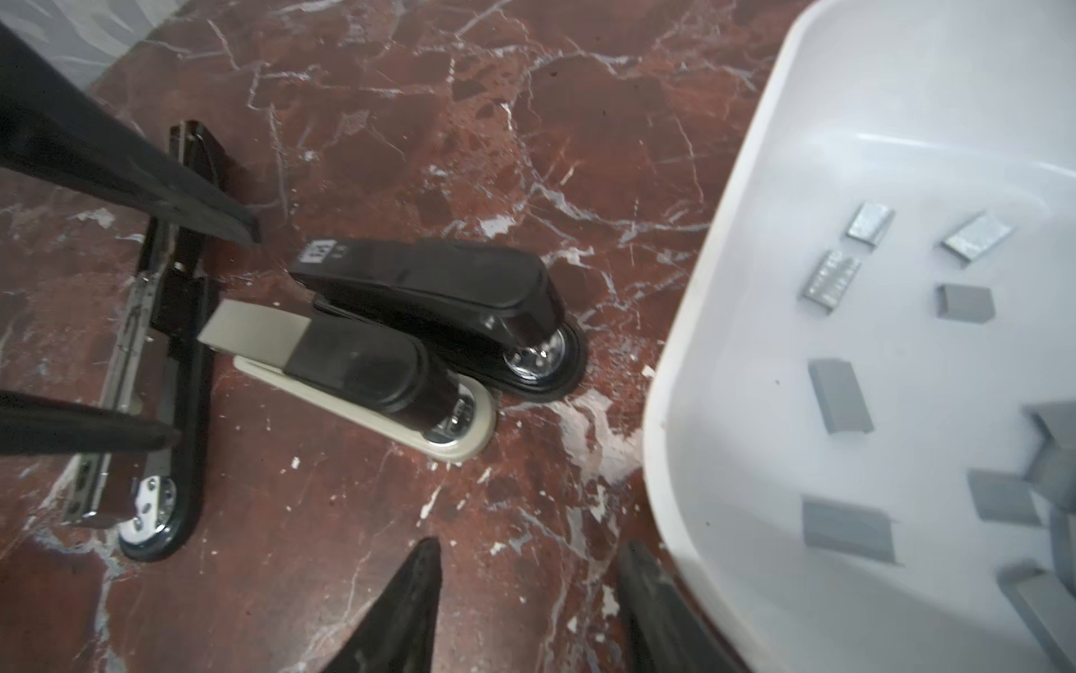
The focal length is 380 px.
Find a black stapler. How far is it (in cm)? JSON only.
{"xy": [443, 285], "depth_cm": 14.0}
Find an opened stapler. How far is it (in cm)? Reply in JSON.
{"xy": [186, 360], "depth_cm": 21.6}
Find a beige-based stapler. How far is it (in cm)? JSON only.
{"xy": [360, 360], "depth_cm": 13.4}
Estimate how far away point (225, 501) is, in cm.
18.6
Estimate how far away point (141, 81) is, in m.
0.40
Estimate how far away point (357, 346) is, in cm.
13.7
